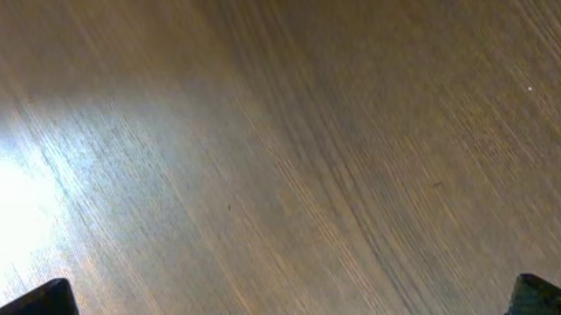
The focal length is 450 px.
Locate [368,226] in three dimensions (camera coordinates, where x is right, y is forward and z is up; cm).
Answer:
(6.1, 30.8, -4.8)

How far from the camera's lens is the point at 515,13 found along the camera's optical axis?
26.5cm

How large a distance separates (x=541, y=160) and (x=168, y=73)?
0.27 metres

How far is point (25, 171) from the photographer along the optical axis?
16.46 inches

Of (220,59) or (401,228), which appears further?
(220,59)

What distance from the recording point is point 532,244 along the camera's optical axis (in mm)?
272

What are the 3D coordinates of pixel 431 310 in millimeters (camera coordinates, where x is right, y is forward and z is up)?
(102, 297, -103)

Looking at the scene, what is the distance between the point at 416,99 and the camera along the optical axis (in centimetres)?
29.0

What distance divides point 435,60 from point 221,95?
15.7cm

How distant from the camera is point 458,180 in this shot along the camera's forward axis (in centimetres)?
28.5

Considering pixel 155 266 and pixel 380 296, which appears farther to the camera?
pixel 155 266

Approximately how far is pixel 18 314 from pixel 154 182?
0.29m

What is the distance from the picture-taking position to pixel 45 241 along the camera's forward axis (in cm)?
41.5

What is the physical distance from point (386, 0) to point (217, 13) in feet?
0.41

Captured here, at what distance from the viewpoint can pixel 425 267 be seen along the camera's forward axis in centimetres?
29.6

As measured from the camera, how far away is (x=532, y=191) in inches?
10.61

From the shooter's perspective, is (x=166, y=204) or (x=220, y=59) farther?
(x=166, y=204)

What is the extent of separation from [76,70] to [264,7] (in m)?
0.18

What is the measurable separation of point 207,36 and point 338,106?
11.6 cm

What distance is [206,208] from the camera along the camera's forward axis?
1.156 ft

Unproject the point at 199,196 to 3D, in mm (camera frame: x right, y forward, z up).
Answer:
(-63, 354, -30)

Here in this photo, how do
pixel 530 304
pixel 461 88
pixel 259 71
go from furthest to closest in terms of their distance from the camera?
pixel 259 71 → pixel 461 88 → pixel 530 304

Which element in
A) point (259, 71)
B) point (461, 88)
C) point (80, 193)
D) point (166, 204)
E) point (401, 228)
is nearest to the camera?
point (461, 88)
